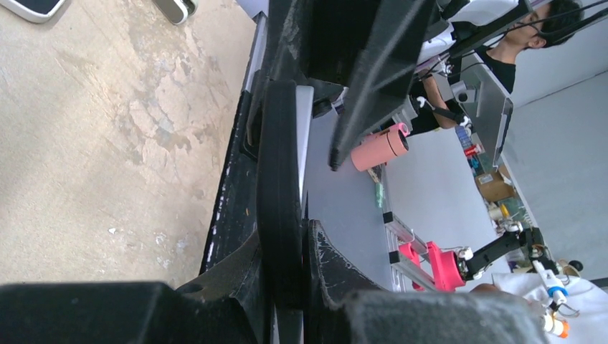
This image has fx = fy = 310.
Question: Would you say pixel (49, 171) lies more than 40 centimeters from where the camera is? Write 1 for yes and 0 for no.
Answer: 0

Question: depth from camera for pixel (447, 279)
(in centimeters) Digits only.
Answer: 93.0

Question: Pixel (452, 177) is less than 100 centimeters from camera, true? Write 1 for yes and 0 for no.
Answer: 0

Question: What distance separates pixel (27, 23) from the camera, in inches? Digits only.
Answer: 10.8

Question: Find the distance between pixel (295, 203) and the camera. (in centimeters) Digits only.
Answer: 8.6

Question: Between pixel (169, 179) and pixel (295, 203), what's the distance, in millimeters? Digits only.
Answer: 293

